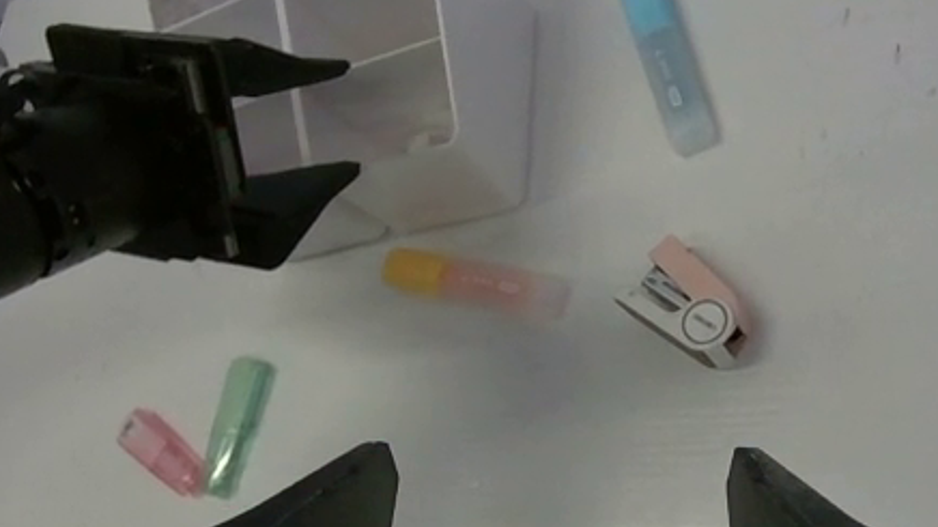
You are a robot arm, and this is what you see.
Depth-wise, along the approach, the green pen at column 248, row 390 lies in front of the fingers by 0.229 m.
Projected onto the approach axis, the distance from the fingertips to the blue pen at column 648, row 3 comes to 0.363 m.
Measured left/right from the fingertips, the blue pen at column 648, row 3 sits 0.036 m to the right.
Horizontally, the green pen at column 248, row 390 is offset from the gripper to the left.
